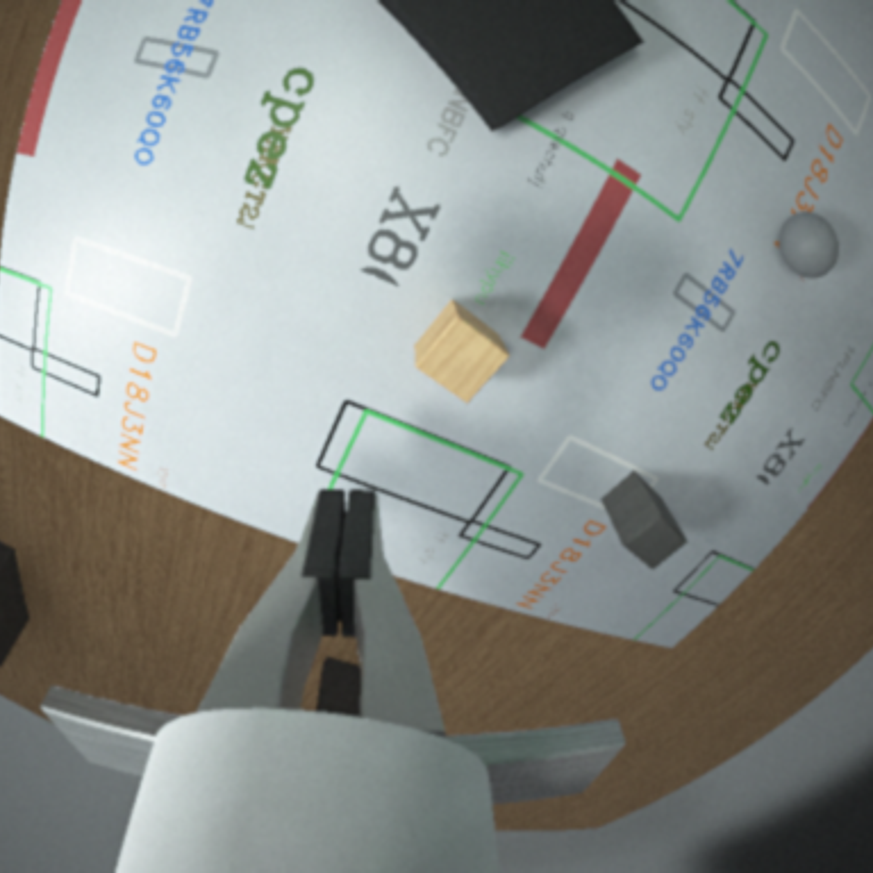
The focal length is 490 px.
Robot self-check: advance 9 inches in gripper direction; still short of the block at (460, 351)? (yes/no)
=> No
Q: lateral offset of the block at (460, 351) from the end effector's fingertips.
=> My estimate is 1.8 inches to the right.
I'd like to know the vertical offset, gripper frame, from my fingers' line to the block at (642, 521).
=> Should be 3.4 inches down.
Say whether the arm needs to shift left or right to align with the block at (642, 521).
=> Looks like right.
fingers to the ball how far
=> 10.9 inches, roughly.
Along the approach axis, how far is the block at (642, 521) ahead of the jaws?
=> The block at (642, 521): 4.0 inches.
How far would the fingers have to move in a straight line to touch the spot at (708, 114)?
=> My estimate: 10.8 inches.
